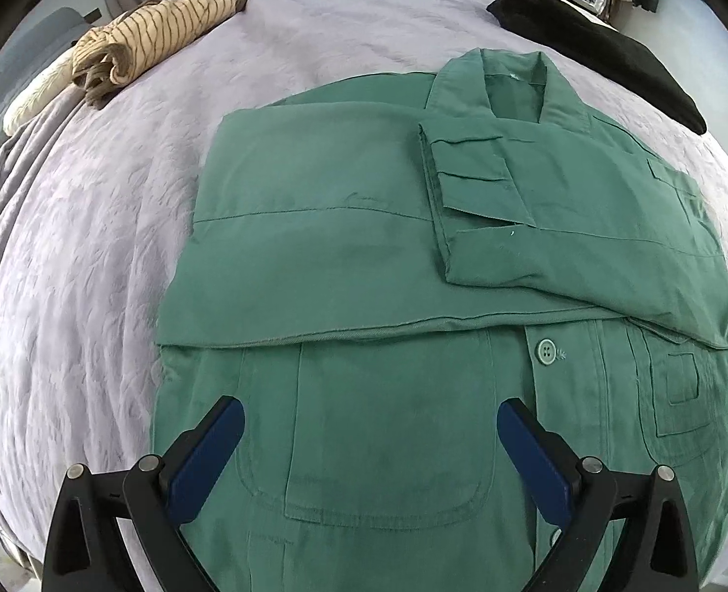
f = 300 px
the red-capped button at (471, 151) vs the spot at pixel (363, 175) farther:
Red-capped button not found
distance from camera to the spot at pixel (384, 393):
16.9 centimeters
the spot at pixel (460, 93) depth (from camera):
23.2 centimeters
dist the green work jacket at (366, 251) to the spot at pixel (232, 199):
11.7 centimeters
the button at (544, 352) distance from viewpoint:
16.6 centimeters
